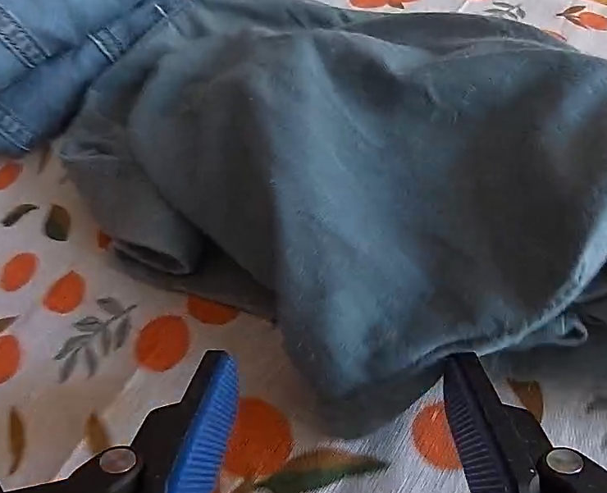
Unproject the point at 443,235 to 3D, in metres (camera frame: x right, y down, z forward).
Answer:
(0.037, -0.003, 0.130)

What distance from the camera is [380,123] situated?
146 millimetres

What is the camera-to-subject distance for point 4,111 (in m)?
0.248

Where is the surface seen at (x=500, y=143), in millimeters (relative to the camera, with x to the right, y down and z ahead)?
(55, -29, 133)

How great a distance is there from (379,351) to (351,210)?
39mm

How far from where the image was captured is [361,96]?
148mm

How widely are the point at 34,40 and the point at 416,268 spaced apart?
232 millimetres

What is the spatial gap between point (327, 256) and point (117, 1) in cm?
21.2

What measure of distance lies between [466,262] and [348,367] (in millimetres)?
40

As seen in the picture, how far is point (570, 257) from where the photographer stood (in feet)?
0.368

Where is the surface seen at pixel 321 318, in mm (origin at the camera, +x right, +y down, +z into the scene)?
(4, 18, 123)

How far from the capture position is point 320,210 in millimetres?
135

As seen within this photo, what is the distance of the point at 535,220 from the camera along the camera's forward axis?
0.121 meters

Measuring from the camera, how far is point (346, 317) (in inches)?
4.85

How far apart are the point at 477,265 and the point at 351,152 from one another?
4.8cm

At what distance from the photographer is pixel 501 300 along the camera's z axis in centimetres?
11.7

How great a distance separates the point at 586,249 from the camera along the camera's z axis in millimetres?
110

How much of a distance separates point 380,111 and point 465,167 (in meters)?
0.031

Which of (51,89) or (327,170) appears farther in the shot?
(51,89)
